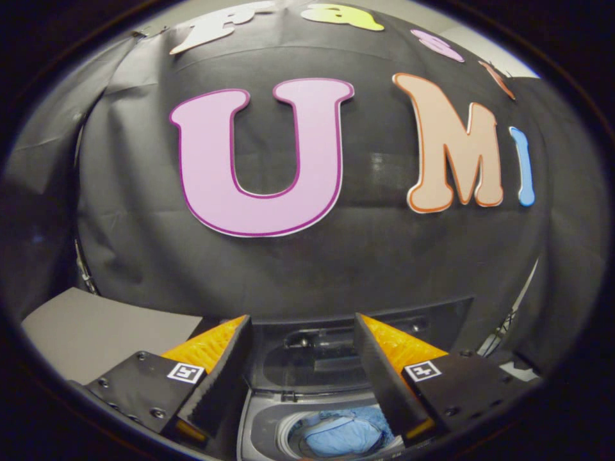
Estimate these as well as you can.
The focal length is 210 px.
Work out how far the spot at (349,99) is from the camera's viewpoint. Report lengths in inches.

It's 10.4 inches away.

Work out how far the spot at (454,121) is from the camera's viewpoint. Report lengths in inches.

It's 10.4 inches away.

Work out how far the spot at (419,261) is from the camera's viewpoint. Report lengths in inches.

It's 13.9 inches away.

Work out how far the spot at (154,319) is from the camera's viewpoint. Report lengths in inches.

It's 7.9 inches away.

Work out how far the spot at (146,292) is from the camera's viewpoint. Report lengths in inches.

It's 13.3 inches away.

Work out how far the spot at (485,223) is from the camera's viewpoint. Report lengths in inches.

It's 13.5 inches away.

